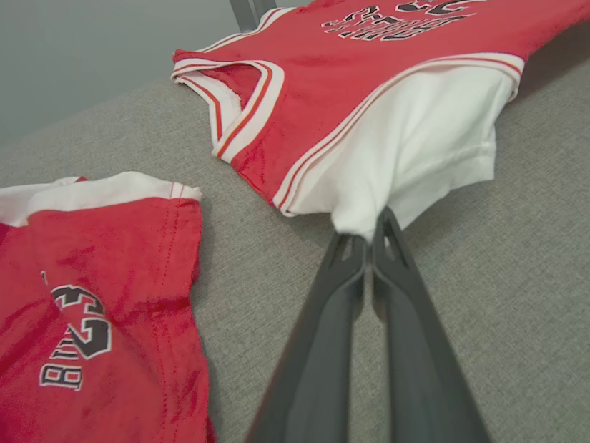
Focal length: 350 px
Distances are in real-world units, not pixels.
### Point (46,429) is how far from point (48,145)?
~24.5 centimeters.

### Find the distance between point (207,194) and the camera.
~23.8 centimeters.

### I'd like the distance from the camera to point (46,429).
~16.7 centimeters.

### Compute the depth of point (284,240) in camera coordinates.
~20.5 centimeters.

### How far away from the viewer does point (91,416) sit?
~15.3 centimeters.

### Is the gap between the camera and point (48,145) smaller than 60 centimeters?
Yes.

